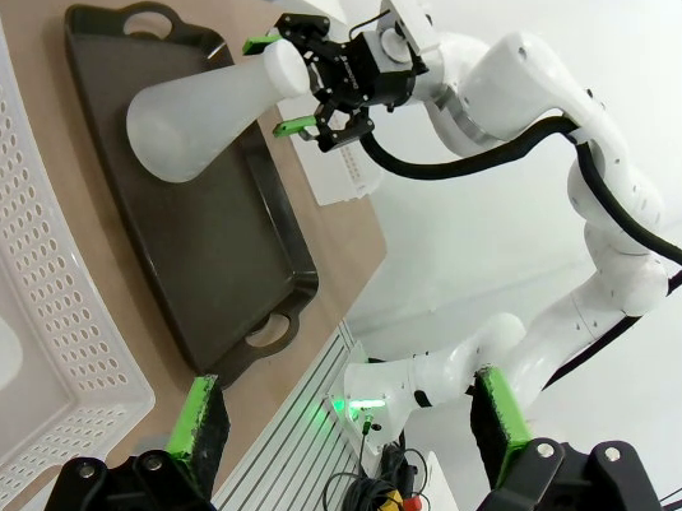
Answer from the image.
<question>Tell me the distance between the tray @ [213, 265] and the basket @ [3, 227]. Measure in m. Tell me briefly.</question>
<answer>The tray @ [213, 265] and the basket @ [3, 227] are 0.244 meters apart.</answer>
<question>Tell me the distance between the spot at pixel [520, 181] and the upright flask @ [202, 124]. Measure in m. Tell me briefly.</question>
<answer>The spot at pixel [520, 181] and the upright flask @ [202, 124] are 1.444 meters apart.</answer>
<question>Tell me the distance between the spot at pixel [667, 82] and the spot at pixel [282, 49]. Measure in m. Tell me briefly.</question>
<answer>The spot at pixel [667, 82] and the spot at pixel [282, 49] are 1.602 meters apart.</answer>
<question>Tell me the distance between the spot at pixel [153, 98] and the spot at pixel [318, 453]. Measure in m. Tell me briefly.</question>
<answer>The spot at pixel [153, 98] and the spot at pixel [318, 453] are 0.710 meters apart.</answer>
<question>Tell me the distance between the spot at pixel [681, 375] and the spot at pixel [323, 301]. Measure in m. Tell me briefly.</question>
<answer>The spot at pixel [681, 375] and the spot at pixel [323, 301] are 1.682 meters apart.</answer>
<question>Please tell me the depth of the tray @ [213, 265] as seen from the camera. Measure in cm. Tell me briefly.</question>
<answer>In camera coordinates, the tray @ [213, 265] has a depth of 47.8 centimeters.</answer>
